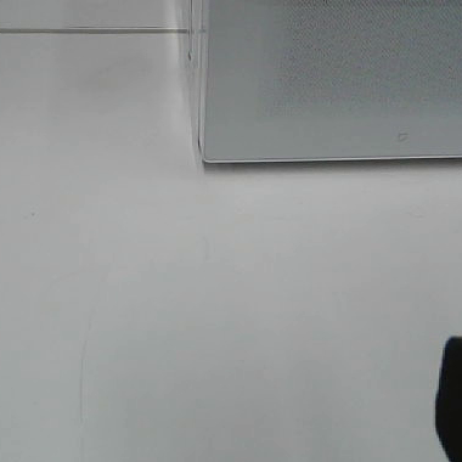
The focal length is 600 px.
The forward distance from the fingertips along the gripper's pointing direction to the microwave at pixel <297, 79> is 39 cm.
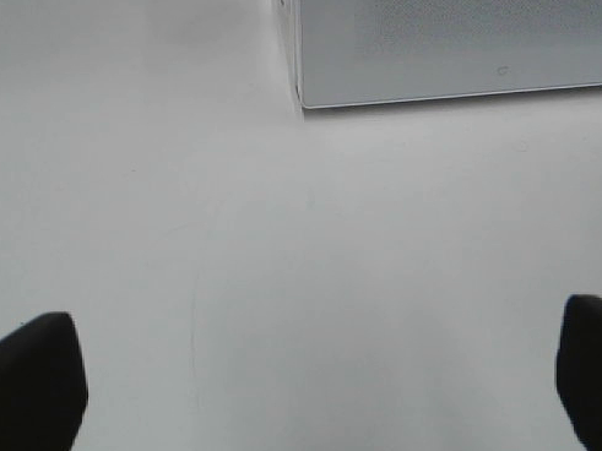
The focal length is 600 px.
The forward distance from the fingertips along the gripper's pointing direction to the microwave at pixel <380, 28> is 39 cm.
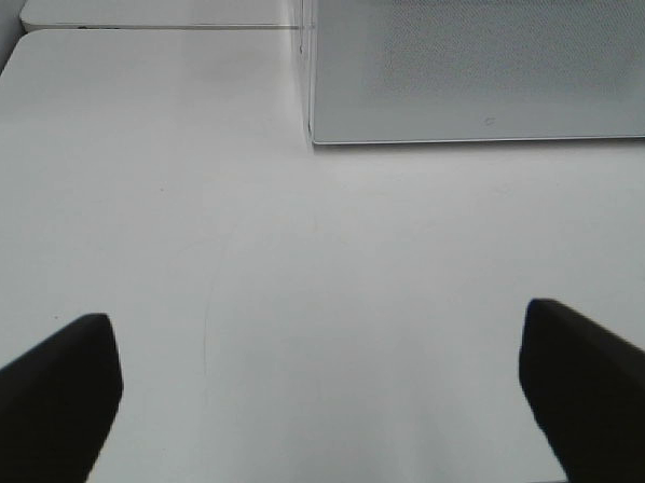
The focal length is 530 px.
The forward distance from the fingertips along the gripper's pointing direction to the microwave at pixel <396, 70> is 39 cm.
